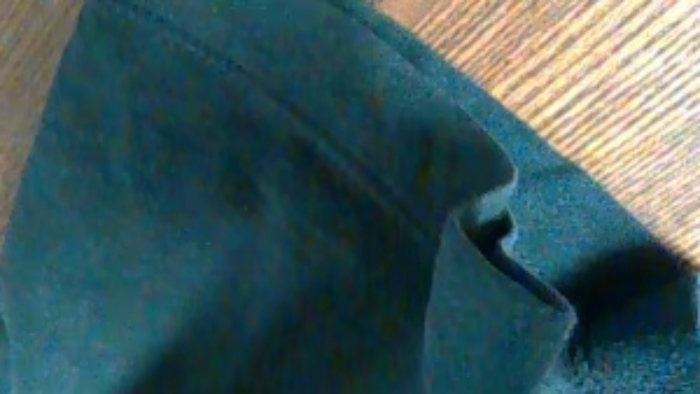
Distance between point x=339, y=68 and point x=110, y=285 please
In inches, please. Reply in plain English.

As the crow flies, point x=339, y=68 to point x=110, y=285 is 3.4 inches.

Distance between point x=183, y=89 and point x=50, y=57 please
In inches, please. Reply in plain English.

As the crow flies, point x=183, y=89 to point x=50, y=57 is 1.6 inches.

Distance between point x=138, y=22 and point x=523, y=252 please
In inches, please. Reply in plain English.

As the crow flies, point x=138, y=22 to point x=523, y=252 is 3.8 inches.

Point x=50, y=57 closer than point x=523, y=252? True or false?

False.

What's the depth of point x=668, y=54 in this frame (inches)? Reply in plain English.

From the viewpoint of this photo, point x=668, y=54 is 5.6 inches away.

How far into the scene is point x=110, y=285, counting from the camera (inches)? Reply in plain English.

The distance from the camera to point x=110, y=285 is 7.6 inches.

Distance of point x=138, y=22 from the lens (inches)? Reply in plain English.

In camera coordinates, point x=138, y=22 has a depth of 6.6 inches.

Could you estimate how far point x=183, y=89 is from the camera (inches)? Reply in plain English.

Relative to the camera, point x=183, y=89 sits at a depth of 6.7 inches.

